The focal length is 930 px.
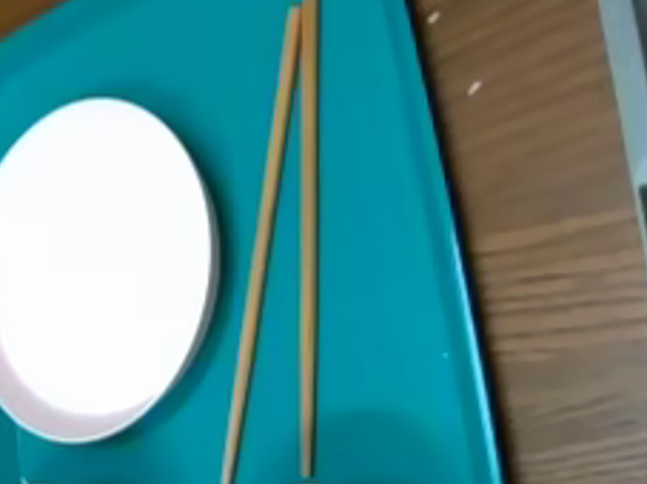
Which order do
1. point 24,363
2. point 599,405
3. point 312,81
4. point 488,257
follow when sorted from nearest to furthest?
point 599,405
point 488,257
point 312,81
point 24,363

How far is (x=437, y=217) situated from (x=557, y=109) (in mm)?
65

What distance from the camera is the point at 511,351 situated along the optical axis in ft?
1.27

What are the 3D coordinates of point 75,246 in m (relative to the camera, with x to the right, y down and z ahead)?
(-0.140, 0.003, 0.511)

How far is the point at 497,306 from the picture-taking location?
394mm

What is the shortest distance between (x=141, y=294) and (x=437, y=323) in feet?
0.54

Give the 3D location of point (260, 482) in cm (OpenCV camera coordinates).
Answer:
(-3.0, 11.5, 43.2)

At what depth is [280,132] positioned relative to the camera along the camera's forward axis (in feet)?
1.49

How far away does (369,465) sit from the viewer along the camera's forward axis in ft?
1.33

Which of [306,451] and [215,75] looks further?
[215,75]

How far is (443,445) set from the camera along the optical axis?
393mm

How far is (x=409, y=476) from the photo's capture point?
1.304ft

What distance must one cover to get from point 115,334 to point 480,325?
0.654 ft

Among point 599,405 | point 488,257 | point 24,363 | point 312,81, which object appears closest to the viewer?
point 599,405

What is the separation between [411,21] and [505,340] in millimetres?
152

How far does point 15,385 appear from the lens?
0.51 m

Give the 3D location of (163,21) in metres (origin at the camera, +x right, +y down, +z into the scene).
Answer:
(-0.088, -0.119, 0.508)

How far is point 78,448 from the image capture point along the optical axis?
494 millimetres

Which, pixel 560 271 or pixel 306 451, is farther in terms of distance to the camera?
pixel 306 451

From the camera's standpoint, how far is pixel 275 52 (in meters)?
0.47

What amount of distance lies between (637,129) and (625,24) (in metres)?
0.03

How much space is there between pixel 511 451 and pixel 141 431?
19.6 cm
